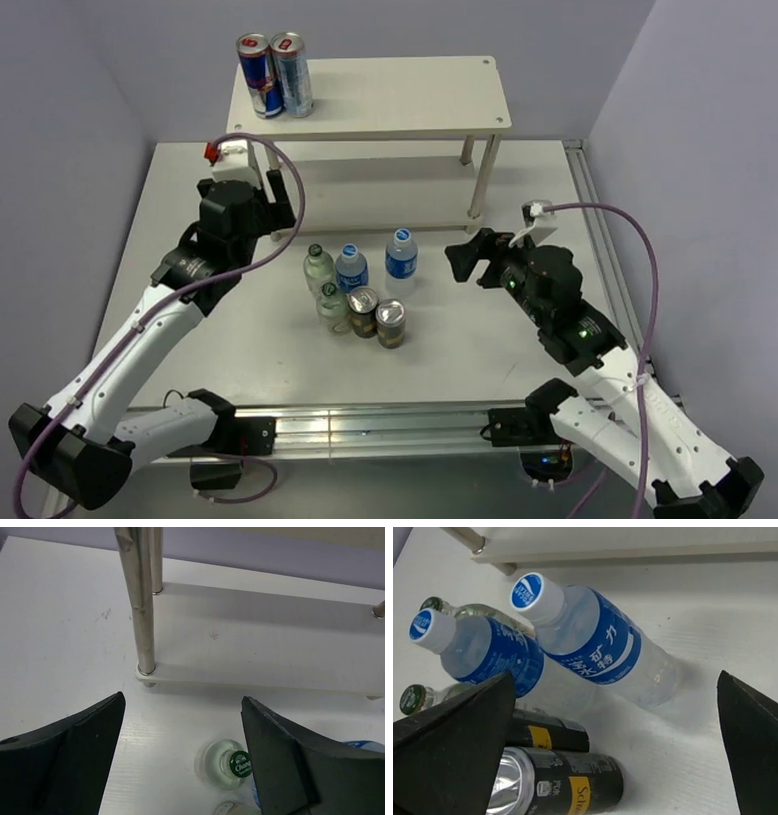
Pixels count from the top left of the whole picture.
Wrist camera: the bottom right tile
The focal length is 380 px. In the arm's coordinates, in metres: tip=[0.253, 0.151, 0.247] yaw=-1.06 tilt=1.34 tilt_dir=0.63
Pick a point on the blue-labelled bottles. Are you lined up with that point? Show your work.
Blue-labelled bottles: at (591, 643)
Where the gripper would land if lowered straight down: (746, 755)
Gap right in the picture ≈ -0.065 m
Gap up in the picture ≈ 0.062 m
Picture right, in the arm's axes = (cos(yaw), sin(yaw)) = (cos(-1.06), sin(-1.06)) = (0.489, -0.872)
Picture up, in the arm's axes = (-sin(yaw), cos(yaw)) = (0.872, 0.489)
Move = gap right × picture right + gap up × picture up = -0.065 × (0.489, -0.872) + 0.062 × (0.872, 0.489) = (0.022, 0.087) m
Goal = tip + move = (0.253, 0.151) + (0.022, 0.087) = (0.275, 0.238) m
Distance to move = √(0.022² + 0.087²) = 0.090 m
Lined up (within 0.02 m)? 0.090 ≥ 0.02, so no
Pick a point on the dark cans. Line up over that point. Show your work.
Dark cans: at (552, 785)
Where the gripper would land if lowered straight down: (746, 755)
Gap right in the picture ≈ -0.119 m
Gap up in the picture ≈ -0.028 m
Picture right, in the arm's axes = (cos(yaw), sin(yaw)) = (cos(-1.06), sin(-1.06)) = (0.489, -0.872)
Picture up, in the arm's axes = (-sin(yaw), cos(yaw)) = (0.872, 0.489)
Move = gap right × picture right + gap up × picture up = -0.119 × (0.489, -0.872) + (-0.028) × (0.872, 0.489) = (-0.083, 0.090) m
Goal = tip + move = (0.253, 0.151) + (-0.083, 0.090) = (0.170, 0.241) m
Distance to move = √((-0.083)² + 0.090²) = 0.122 m
Already lined up (within 0.02 m)? 0.122 ≥ 0.02, so no
